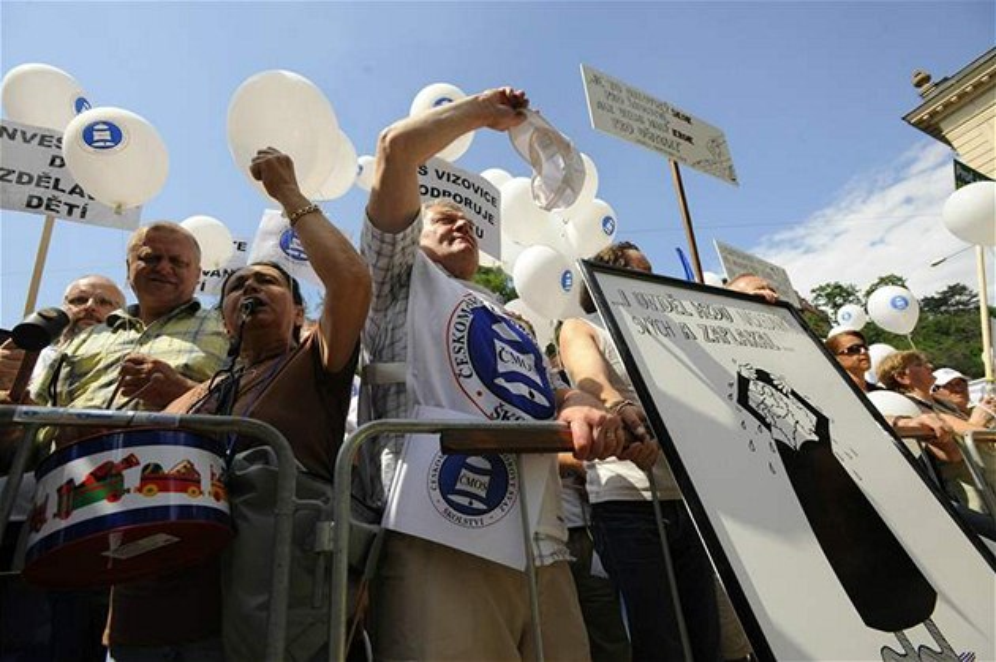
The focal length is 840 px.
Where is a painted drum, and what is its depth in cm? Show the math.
Position in the image: (127, 507)
Edge pixels: (27, 542), (222, 476)
Apparent span = sqrt((222 - 27)**2 + (542 - 476)**2) = 206 px
Actual span ~ 32.0 cm
Distance from the camera = focal length * actual span / apparent span = 840 * 32.0 / 206 = 130.5 cm
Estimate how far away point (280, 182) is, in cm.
174.1
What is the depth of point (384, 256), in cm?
179.0
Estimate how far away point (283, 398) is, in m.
1.627
